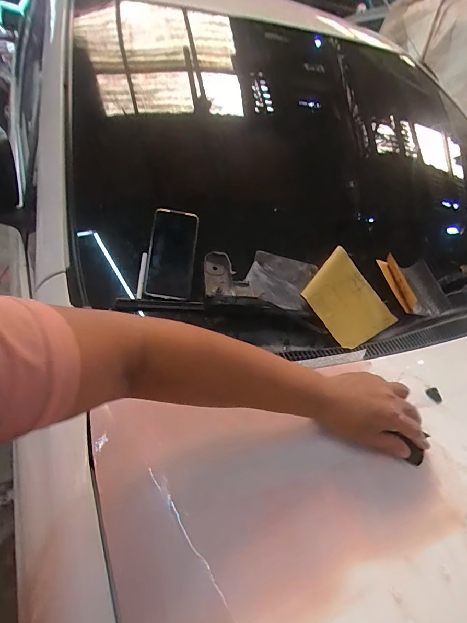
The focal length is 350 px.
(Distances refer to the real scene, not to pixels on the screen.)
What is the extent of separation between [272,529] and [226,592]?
7.3 cm

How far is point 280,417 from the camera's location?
1.514ft

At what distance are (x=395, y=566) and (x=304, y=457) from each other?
0.142 meters

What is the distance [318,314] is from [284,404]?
9.66 inches

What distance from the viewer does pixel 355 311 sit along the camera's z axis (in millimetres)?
634

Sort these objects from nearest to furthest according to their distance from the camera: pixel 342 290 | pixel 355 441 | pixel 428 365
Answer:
pixel 355 441 < pixel 428 365 < pixel 342 290

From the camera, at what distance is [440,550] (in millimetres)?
403

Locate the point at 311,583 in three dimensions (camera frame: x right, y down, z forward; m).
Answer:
(0.080, 0.280, 0.364)

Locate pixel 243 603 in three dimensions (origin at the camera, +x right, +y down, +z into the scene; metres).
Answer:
(0.009, 0.286, 0.345)

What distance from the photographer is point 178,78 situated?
1.592 metres

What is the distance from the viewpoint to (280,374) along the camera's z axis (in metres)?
0.393

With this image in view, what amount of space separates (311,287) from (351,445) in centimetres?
27.9

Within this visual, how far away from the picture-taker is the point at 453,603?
14.62 inches

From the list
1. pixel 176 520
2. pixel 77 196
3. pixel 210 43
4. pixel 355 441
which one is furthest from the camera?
pixel 210 43

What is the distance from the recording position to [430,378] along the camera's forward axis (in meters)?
0.571

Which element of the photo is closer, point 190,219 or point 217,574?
point 217,574

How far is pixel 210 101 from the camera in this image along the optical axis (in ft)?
7.323

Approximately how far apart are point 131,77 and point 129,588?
159.9cm

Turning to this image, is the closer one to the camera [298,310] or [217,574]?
[217,574]

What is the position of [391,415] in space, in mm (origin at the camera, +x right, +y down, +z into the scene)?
(191, 126, 428)

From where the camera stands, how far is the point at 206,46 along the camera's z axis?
231.9cm

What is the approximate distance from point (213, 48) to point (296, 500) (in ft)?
9.259

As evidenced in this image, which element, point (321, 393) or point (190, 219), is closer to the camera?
point (321, 393)
